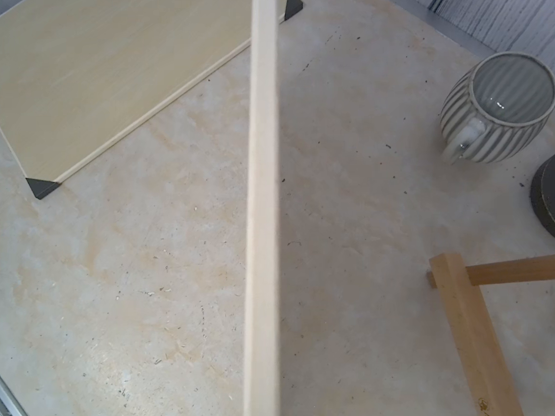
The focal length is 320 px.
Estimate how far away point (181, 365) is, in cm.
37.1
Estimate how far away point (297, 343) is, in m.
0.37
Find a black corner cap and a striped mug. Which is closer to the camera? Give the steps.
Black corner cap: at (40, 188), depth ≈ 42.9 cm
Striped mug: at (489, 135), depth ≈ 33.3 cm
Comparison: 33.3 < 42.9
Answer: striped mug
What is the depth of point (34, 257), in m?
0.41
